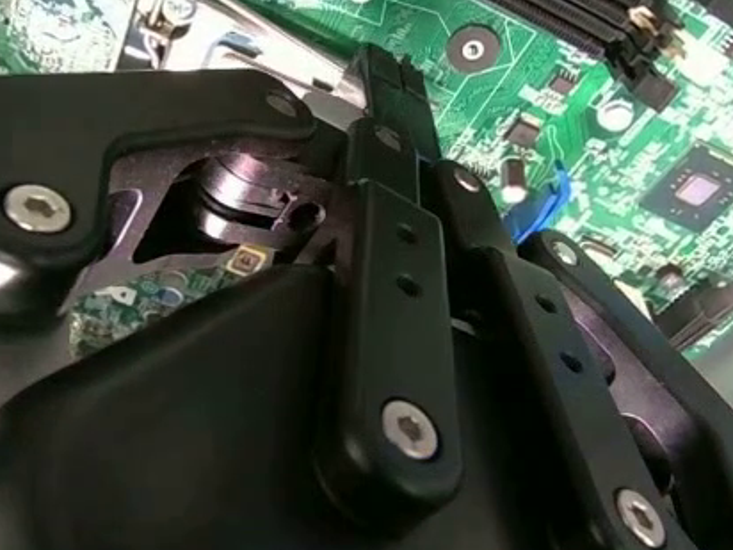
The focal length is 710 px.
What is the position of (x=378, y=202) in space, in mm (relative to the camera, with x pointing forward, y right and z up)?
(104, 2, 11)

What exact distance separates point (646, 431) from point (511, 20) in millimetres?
93

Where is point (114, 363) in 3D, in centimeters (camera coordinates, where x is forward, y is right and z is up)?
(6.8, -2.4, -0.9)

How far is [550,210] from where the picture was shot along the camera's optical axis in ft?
0.582

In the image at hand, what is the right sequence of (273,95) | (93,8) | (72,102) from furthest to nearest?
(93,8)
(273,95)
(72,102)

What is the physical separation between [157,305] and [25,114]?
0.510ft

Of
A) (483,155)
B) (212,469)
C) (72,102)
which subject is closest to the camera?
(212,469)

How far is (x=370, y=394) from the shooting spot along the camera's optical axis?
0.236 ft

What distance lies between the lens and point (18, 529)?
52 millimetres

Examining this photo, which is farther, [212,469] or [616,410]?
[616,410]

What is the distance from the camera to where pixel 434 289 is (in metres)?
0.094

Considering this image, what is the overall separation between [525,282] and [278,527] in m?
0.058

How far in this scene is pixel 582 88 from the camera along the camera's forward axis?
0.556ft

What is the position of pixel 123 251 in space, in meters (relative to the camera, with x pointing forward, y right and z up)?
(0.102, -0.036, 0.003)

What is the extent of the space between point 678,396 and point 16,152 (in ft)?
0.327

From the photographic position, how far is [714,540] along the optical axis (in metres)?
0.098

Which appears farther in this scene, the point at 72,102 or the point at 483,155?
the point at 483,155

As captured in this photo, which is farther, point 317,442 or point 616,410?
point 616,410

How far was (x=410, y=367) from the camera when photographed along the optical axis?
7.9 cm

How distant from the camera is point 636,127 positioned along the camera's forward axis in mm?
177

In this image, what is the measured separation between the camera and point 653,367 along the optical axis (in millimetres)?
117
